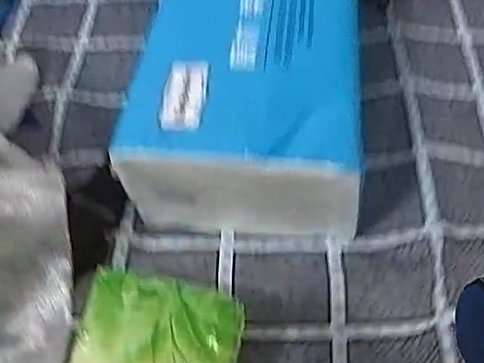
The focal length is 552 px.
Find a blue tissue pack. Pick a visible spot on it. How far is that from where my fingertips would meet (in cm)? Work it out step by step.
Where the fingertips would meet: at (229, 272), depth ~ 12.9 cm
Blue tissue pack: at (249, 68), depth ~ 20.1 cm
Forward = object depth - fingertip depth = 20.1 - 12.9 = 7.2 cm
Right of the fingertips ~ 0.8 cm
Down from the fingertips ~ -5.6 cm
Total distance = sqrt(forward**2 + right**2 + down**2) = sqrt(7.2**2 + 0.8**2 + (-5.6)**2) = 9.2 cm
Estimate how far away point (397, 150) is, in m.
0.238
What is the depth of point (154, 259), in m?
0.218
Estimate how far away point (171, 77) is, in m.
0.204
